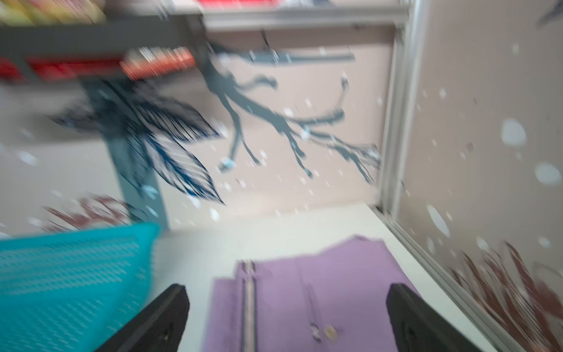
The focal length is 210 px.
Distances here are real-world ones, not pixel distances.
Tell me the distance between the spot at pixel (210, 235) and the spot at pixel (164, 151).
0.220 metres.
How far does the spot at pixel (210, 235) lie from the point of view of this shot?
0.493 metres.
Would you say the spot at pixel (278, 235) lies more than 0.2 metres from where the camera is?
Yes.
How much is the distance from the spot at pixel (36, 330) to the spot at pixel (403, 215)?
0.727 metres.
